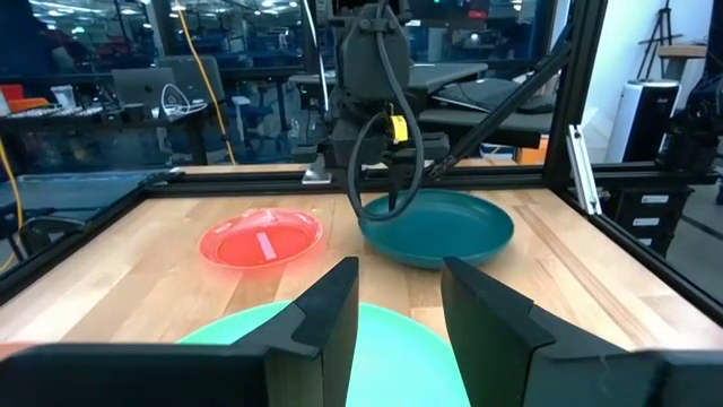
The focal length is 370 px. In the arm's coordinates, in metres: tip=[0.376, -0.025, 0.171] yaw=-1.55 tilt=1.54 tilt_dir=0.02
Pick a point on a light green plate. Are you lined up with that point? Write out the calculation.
Light green plate: at (404, 372)
Going straight down, the gripper lands: below the picture
Offset right in the picture: about 0.019 m
Offset up in the picture: about 0.119 m
Picture right, in the arm's axes = (cos(yaw), sin(yaw)) = (cos(-1.55), sin(-1.55)) = (0.021, -1.000)
Picture up, in the arm's axes = (-sin(yaw), cos(yaw)) = (1.000, 0.021)
Move = offset right * picture right + offset up * picture up = 0.019 * (0.021, -1.000) + 0.119 * (1.000, 0.021) = (0.119, -0.017) m
New position = tip + move = (0.376, -0.025) + (0.119, -0.017) = (0.495, -0.042) m
Length of the move = sqrt(0.119^2 + (-0.017)^2) = 0.120 m
Lined up (within 0.02 m)? 0.120 >= 0.02, so no
